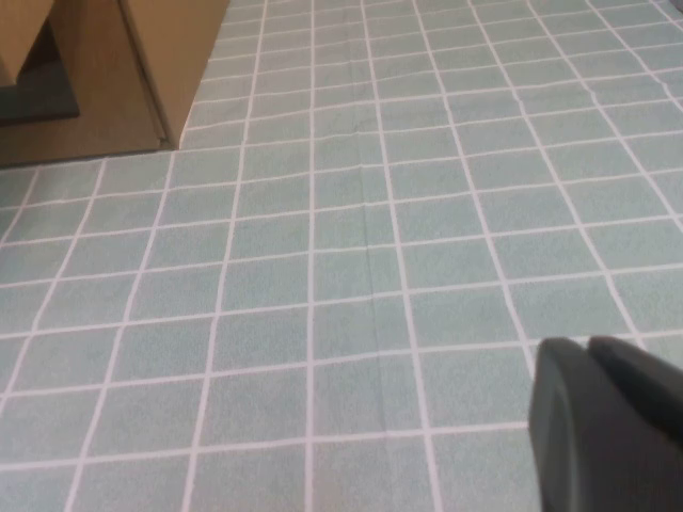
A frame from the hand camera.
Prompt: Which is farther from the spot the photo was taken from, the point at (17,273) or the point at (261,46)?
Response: Comparing the point at (261,46) and the point at (17,273), the more distant object is the point at (261,46).

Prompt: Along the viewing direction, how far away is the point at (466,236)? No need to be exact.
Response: The distance from the camera to the point at (466,236) is 0.34 m.

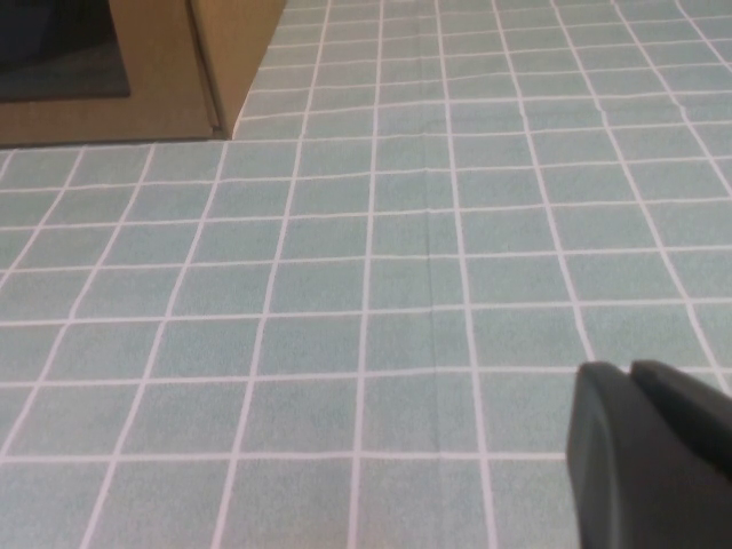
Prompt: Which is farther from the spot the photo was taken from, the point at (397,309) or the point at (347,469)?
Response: Comparing the point at (347,469) and the point at (397,309), the more distant object is the point at (397,309).

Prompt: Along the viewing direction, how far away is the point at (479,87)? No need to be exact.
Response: The distance from the camera to the point at (479,87) is 0.47 m.

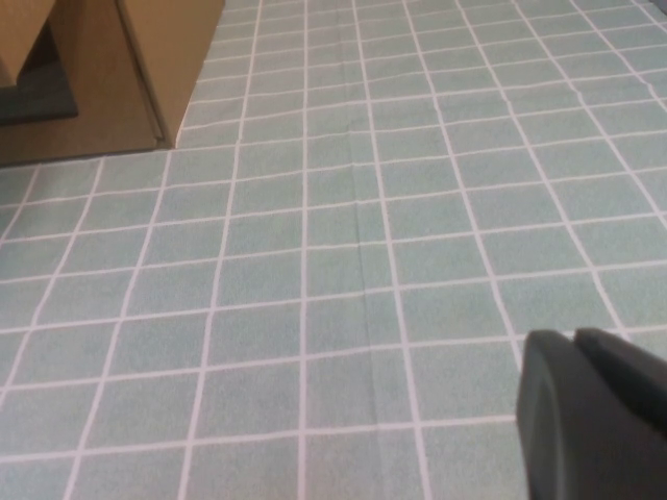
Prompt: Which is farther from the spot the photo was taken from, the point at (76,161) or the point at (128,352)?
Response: Comparing the point at (128,352) and the point at (76,161), the more distant object is the point at (76,161).

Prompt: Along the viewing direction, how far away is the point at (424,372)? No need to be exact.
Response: The distance from the camera to the point at (424,372) is 0.27 m.

